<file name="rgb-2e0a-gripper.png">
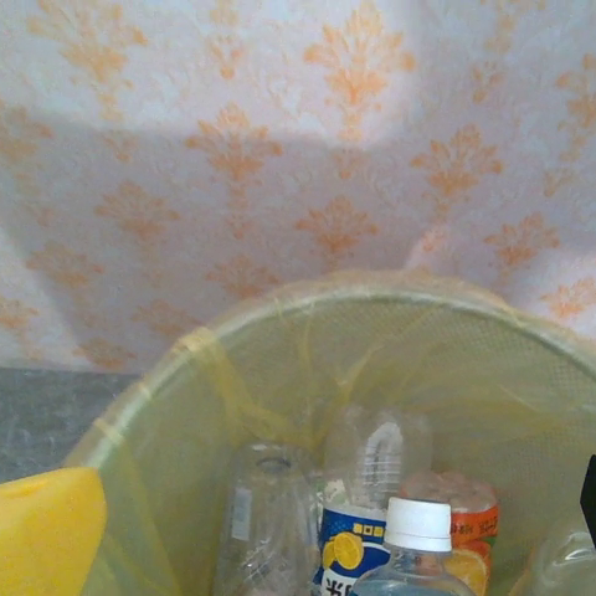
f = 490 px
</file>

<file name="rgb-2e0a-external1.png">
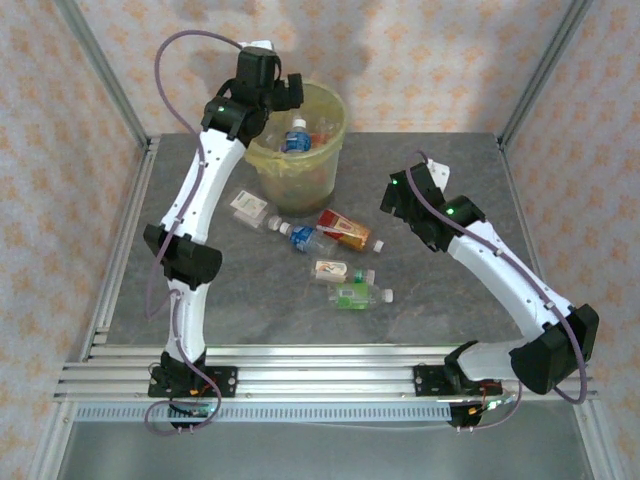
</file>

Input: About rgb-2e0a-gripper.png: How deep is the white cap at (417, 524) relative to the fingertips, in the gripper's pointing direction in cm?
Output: 8.7 centimeters.
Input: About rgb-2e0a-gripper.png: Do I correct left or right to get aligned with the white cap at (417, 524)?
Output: Right.
